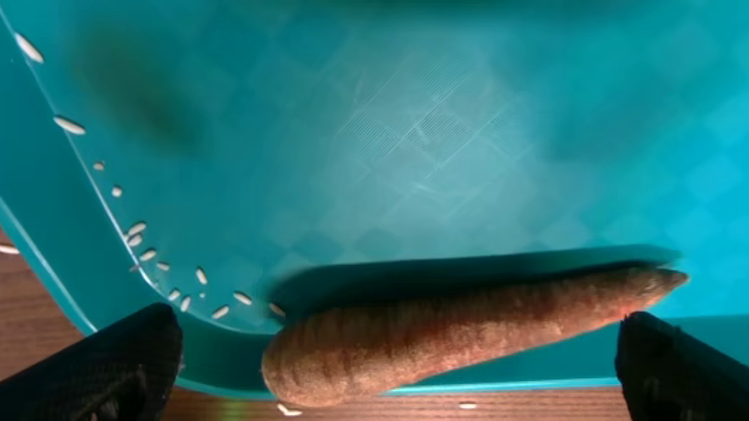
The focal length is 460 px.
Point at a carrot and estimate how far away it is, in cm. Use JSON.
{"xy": [360, 350], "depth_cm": 12.9}
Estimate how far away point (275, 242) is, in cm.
13.3
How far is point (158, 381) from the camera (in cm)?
8.8
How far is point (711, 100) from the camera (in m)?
0.106
